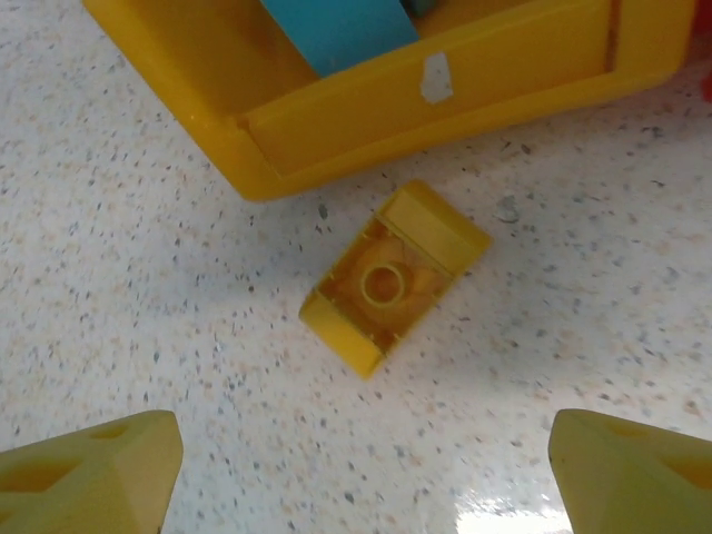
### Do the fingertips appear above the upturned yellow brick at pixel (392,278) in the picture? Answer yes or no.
no

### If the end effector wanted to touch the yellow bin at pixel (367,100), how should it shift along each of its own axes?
0.1 centimeters right, 6.2 centimeters up, 5.1 centimeters forward

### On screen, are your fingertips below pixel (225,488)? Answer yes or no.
no

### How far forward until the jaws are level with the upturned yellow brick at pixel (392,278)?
5.0 centimeters

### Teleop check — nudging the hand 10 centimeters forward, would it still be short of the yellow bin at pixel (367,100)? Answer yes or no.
no

